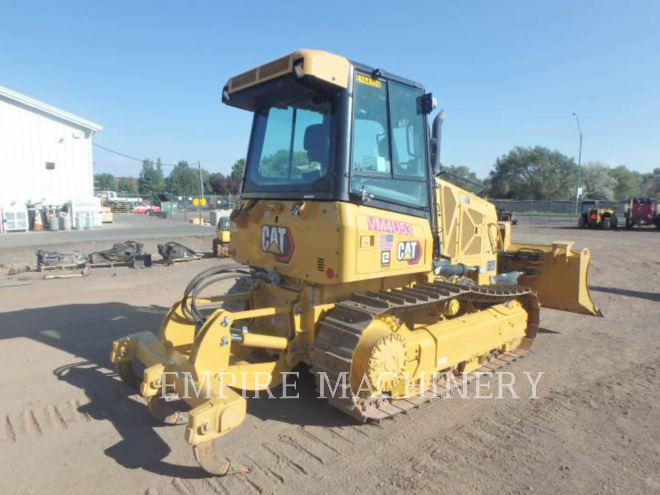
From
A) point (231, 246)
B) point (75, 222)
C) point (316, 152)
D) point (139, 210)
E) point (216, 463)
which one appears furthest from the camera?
point (139, 210)

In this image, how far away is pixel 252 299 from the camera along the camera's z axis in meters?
4.69

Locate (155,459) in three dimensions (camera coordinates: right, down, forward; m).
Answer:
(-1.26, 1.53, 3.30)

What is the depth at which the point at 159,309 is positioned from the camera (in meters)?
7.56

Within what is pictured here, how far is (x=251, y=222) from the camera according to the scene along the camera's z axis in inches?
177

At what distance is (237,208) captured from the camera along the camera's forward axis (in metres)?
4.73

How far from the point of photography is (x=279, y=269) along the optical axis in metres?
4.20

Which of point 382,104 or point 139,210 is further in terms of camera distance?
point 139,210

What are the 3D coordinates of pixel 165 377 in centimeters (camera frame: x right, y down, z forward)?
(-125, 99, 346)

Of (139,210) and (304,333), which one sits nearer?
(304,333)

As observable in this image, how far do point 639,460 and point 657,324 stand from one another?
4601 mm

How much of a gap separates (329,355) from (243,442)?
95 cm

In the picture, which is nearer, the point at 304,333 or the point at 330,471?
the point at 330,471

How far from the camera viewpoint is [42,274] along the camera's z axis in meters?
10.8

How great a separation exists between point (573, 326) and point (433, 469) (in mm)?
4756

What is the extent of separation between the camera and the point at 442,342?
163 inches

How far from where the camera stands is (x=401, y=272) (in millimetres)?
4102

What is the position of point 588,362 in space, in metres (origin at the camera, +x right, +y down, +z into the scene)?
(3.06, 1.36, 5.30)

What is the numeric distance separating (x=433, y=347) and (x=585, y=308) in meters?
3.53

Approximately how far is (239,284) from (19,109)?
2412cm

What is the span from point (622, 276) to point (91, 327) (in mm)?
11770

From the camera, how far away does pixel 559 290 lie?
6425 millimetres

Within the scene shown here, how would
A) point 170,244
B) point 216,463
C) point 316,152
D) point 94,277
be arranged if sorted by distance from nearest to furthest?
point 216,463
point 316,152
point 94,277
point 170,244
